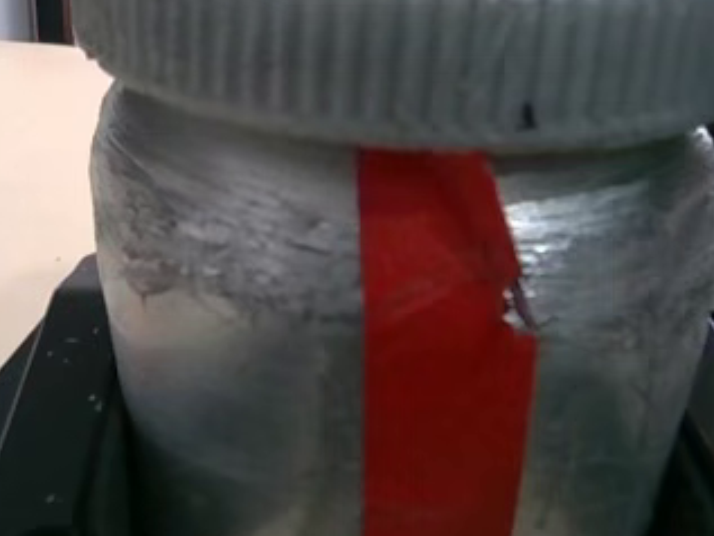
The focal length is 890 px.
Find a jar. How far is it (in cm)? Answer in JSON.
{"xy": [404, 406], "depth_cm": 5.6}
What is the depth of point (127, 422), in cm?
6.6
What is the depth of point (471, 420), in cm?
5.6
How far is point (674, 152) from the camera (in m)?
0.060
